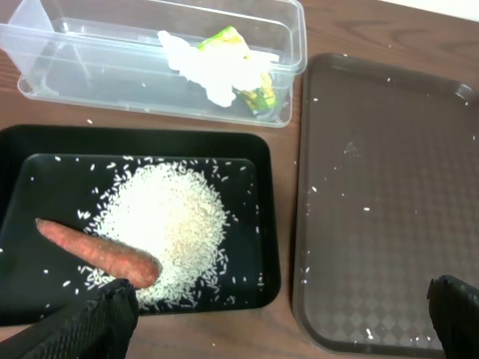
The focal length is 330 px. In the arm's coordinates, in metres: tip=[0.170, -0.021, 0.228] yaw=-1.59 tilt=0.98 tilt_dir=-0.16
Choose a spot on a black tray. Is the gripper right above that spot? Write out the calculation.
Black tray: at (31, 185)
Going straight down, the gripper lands at: (225, 339)
Gap right in the image: about -0.213 m
Gap up in the image: about 0.137 m
Image right, in the arm's axes = (cos(yaw), sin(yaw)) = (cos(-1.59), sin(-1.59)) = (-0.019, -1.000)
Image up, in the arm's axes = (-sin(yaw), cos(yaw)) = (1.000, -0.019)
Move = gap right * image right + gap up * image up = -0.213 * (-0.019, -1.000) + 0.137 * (1.000, -0.019) = (0.141, 0.210) m
Target = tip + move = (0.170, -0.021) + (0.141, 0.210) = (0.311, 0.189) m
Distance to move = sqrt(0.141^2 + 0.210^2) = 0.253 m
Lined up (within 0.02 m)? 0.253 >= 0.02, so no
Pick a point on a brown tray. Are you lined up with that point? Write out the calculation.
Brown tray: at (410, 217)
Going straight down, the gripper lands at: (225, 339)
Gap right in the image: about 0.213 m
Gap up in the image: about 0.140 m
Image right, in the arm's axes = (cos(yaw), sin(yaw)) = (cos(-1.59), sin(-1.59)) = (-0.019, -1.000)
Image up, in the arm's axes = (-sin(yaw), cos(yaw)) = (1.000, -0.019)
Move = gap right * image right + gap up * image up = 0.213 * (-0.019, -1.000) + 0.140 * (1.000, -0.019) = (0.136, -0.216) m
Target = tip + move = (0.170, -0.021) + (0.136, -0.216) = (0.306, -0.237) m
Distance to move = sqrt(0.136^2 + (-0.216)^2) = 0.255 m
Lined up (within 0.02 m)? 0.255 >= 0.02, so no
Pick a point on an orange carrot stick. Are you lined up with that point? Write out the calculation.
Orange carrot stick: at (126, 263)
Going straight down, the gripper lands at: (225, 339)
Gap right in the image: about -0.096 m
Gap up in the image: about 0.057 m
Image right, in the arm's axes = (cos(yaw), sin(yaw)) = (cos(-1.59), sin(-1.59)) = (-0.019, -1.000)
Image up, in the arm's axes = (-sin(yaw), cos(yaw)) = (1.000, -0.019)
Move = gap right * image right + gap up * image up = -0.096 * (-0.019, -1.000) + 0.057 * (1.000, -0.019) = (0.059, 0.095) m
Target = tip + move = (0.170, -0.021) + (0.059, 0.095) = (0.229, 0.074) m
Distance to move = sqrt(0.059^2 + 0.095^2) = 0.112 m
Lined up (within 0.02 m)? 0.112 >= 0.02, so no
